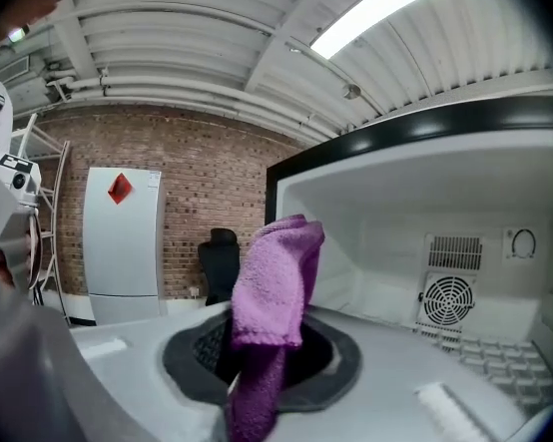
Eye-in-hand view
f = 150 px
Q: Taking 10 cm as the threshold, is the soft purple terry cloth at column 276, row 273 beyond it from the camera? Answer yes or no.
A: no
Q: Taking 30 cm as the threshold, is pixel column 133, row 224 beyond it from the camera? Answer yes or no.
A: yes
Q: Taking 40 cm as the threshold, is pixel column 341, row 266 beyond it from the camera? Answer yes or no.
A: no
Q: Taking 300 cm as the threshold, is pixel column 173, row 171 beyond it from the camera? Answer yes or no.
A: no
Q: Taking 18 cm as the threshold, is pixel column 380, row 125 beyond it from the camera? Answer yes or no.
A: no
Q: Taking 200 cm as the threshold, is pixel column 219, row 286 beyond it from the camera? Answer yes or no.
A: no
